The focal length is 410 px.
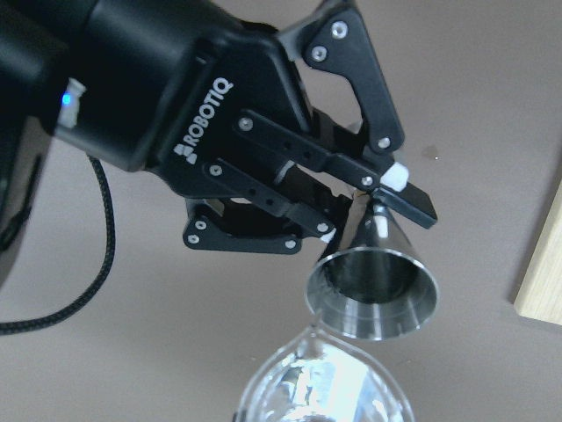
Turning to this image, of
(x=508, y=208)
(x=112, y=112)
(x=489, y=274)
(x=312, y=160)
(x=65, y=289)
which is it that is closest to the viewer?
(x=112, y=112)

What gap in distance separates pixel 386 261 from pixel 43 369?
597 millimetres

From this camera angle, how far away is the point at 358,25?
13.4 centimetres

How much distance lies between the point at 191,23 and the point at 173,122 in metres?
0.038

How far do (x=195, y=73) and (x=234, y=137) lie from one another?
30mm

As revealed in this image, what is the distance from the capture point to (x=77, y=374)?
561 millimetres

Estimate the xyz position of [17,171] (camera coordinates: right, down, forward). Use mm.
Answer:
(-68, -10, 104)

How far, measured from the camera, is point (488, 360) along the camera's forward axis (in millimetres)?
410

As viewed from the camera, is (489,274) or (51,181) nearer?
(489,274)

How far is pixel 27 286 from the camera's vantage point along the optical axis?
528mm

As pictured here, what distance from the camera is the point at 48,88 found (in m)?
0.110

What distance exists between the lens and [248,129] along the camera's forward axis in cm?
15.6

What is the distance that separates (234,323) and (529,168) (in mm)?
337

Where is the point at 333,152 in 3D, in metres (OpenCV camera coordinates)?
(0.021, -0.023, 0.163)

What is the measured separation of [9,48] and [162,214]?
1.165 feet

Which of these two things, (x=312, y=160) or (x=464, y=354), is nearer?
(x=312, y=160)

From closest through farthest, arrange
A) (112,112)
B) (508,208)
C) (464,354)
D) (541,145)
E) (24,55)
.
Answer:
1. (24,55)
2. (112,112)
3. (541,145)
4. (508,208)
5. (464,354)

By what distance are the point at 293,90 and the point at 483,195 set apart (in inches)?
10.72

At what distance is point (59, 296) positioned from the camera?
0.521 m

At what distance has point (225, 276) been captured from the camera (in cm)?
45.2

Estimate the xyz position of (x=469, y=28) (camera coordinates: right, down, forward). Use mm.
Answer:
(148, -143, 321)

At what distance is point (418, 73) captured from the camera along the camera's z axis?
0.340 metres

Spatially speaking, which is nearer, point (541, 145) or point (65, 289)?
point (541, 145)
